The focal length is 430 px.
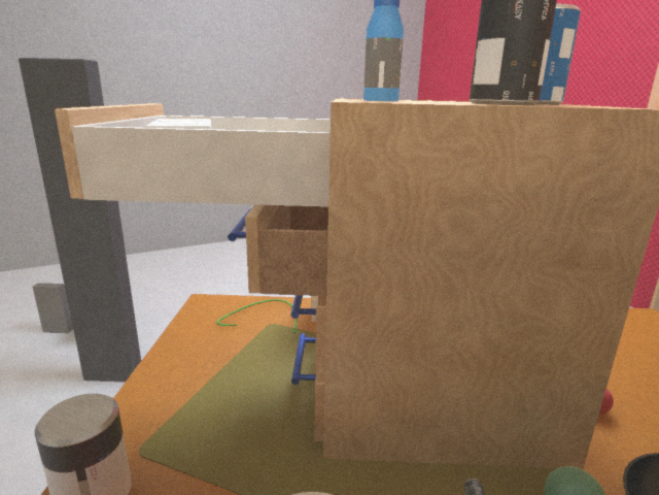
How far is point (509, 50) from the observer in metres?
0.438

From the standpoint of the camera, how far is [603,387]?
47.8 centimetres

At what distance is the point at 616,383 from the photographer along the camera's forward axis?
679 millimetres

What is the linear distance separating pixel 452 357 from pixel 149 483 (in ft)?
1.210

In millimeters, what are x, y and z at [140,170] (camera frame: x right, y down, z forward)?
(-188, -76, 429)

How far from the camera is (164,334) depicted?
0.784 m

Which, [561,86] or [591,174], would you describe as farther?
[561,86]

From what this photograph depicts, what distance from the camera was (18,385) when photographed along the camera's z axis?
1837 mm

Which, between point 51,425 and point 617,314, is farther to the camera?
point 617,314

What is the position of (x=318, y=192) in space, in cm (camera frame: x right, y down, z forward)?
(-1.1, -5.5, 43.1)

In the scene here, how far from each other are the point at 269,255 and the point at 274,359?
31.7cm

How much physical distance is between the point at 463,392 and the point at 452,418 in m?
0.037

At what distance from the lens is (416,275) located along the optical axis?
0.440 metres

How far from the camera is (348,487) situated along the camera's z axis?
1.597 ft

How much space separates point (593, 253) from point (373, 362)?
0.250 meters

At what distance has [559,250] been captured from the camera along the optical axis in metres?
0.426

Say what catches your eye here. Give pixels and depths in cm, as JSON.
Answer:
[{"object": "can", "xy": [83, 447], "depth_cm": 40.9}, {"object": "bottle", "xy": [383, 53], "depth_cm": 49.6}]

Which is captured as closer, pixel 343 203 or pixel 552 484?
pixel 343 203
